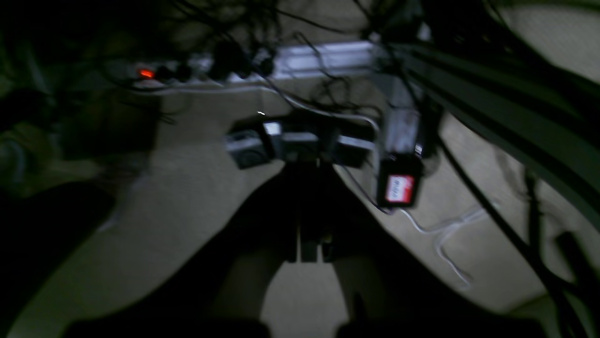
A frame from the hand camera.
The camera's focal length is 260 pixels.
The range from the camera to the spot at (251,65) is 53.5 cm.
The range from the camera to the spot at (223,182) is 68.2 cm.
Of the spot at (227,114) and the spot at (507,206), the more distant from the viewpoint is the spot at (507,206).
